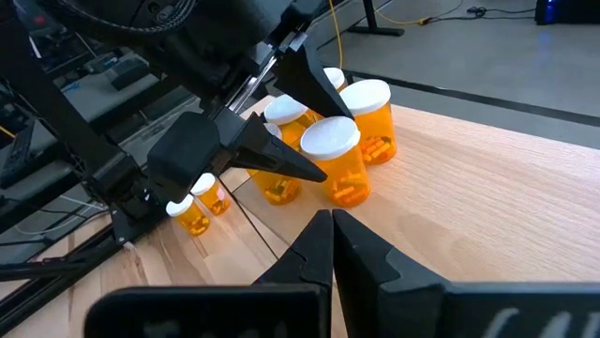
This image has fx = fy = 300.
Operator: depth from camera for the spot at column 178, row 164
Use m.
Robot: 0.183 m
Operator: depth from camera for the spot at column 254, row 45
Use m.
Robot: 0.192 m
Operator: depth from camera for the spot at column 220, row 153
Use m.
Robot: 0.194 m
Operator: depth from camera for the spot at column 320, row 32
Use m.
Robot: 3.561 m
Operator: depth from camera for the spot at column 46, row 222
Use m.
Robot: 0.763 m
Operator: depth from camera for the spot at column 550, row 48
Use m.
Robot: 1.970 m
